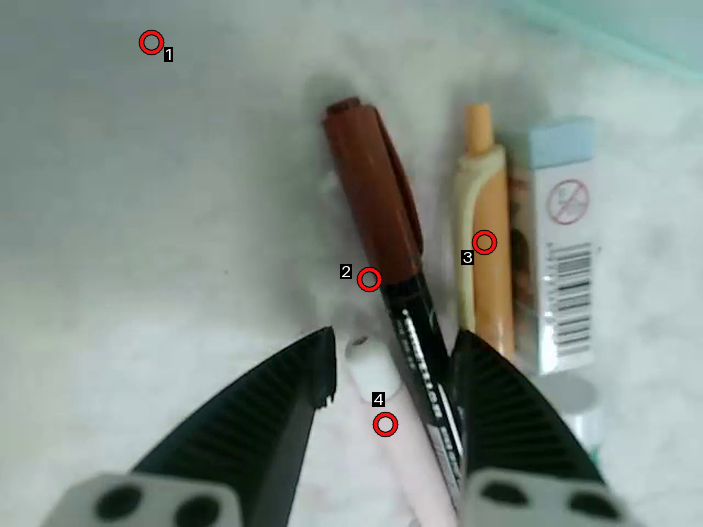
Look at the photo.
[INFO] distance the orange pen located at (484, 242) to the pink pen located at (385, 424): 5.9 cm
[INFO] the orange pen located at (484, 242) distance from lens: 12.6 cm
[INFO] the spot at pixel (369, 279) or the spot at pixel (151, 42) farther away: the spot at pixel (369, 279)
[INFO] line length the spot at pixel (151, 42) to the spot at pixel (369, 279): 7.6 cm
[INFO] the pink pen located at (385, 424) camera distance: 14.1 cm
